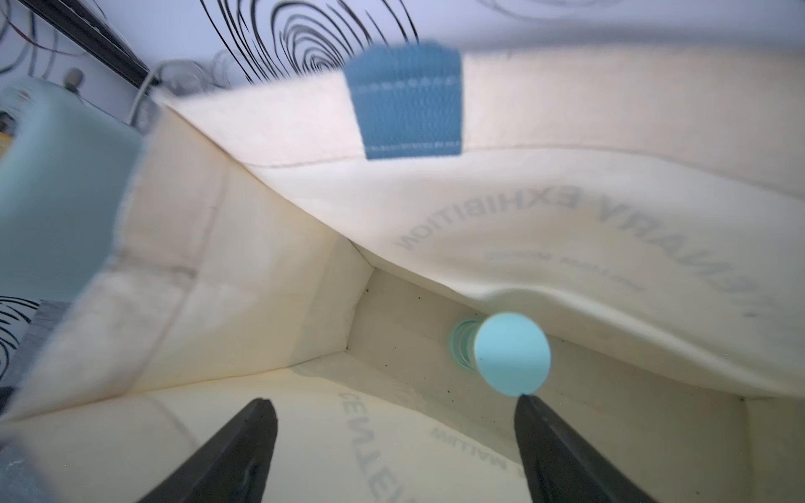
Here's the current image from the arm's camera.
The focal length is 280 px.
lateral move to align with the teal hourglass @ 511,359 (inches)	3 right
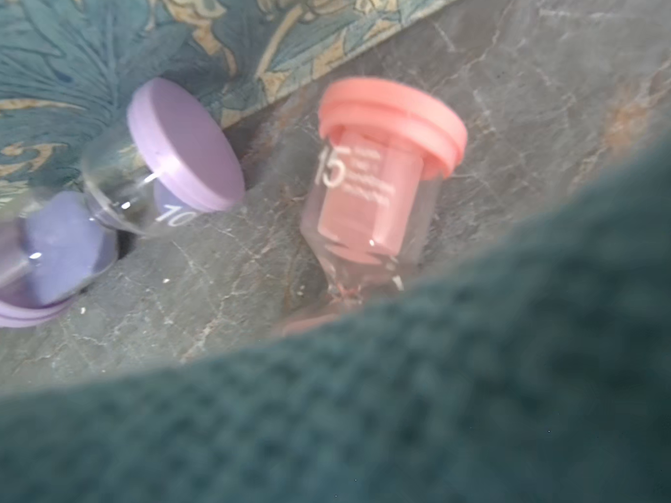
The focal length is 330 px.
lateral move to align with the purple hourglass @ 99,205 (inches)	3 left
